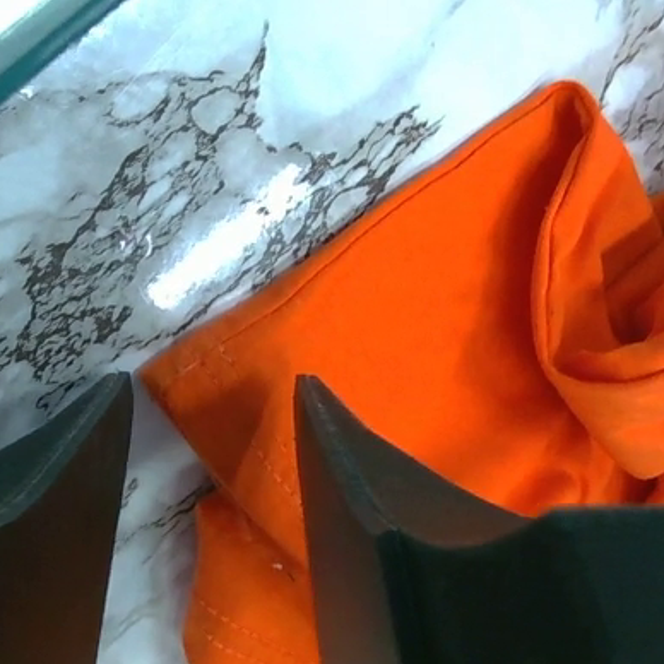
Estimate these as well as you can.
Operator: Test item: indicate whether the fabric at column 557, row 332 is located left or right of the gripper.
Robot: right
Operator: What's the approach-axis offset to the fabric at column 557, row 332 from the fingertips?
Robot: 1.3 in
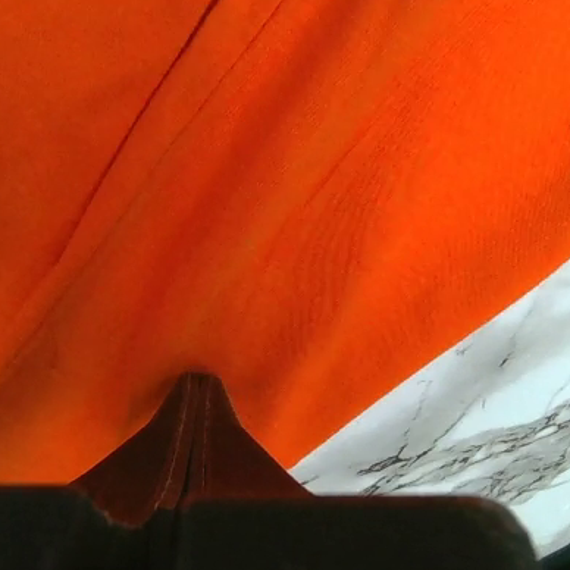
Operator: Test item: indicate whether the orange fabric at column 53, row 185 is located left or right of the gripper.
Robot: left
Operator: What's the approach-axis offset to the orange fabric at column 53, row 185 from the fingertips?
Robot: 0.6 in
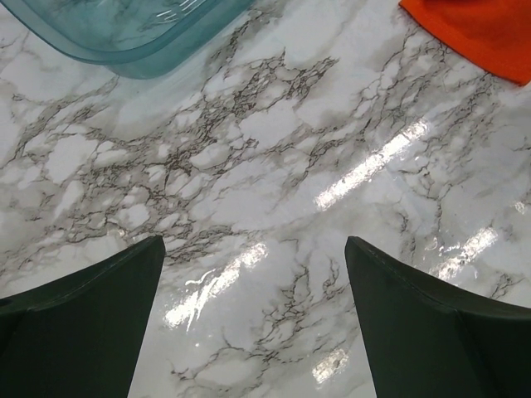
Operator: Test item: indicate whether the fabric at column 489, row 31 is located left or right of the gripper.
Robot: right
Operator: What's the approach-axis offset to the fabric at column 489, row 31 from the fingertips?
Robot: 10.2 in
